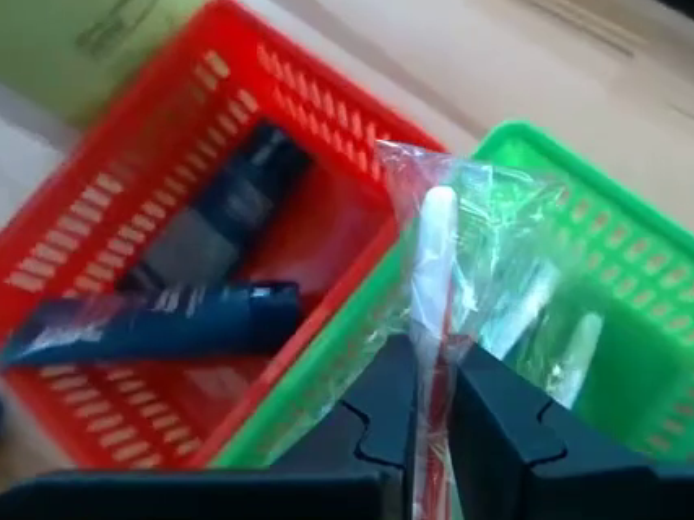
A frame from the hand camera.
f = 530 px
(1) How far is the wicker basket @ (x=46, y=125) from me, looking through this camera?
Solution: can't see any wicker basket
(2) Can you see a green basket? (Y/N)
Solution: Y
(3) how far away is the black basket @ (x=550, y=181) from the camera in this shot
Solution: not in view
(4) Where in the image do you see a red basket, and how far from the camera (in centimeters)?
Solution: (x=98, y=249), 21.9 cm
